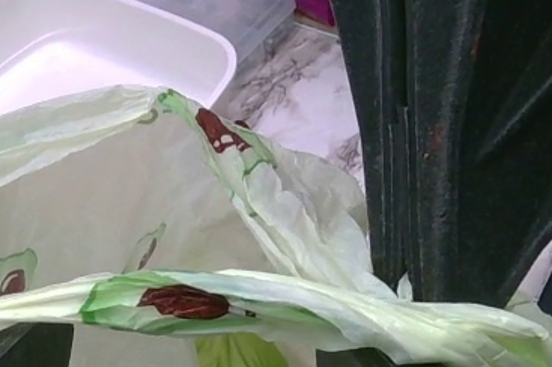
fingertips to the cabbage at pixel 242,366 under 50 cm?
Yes
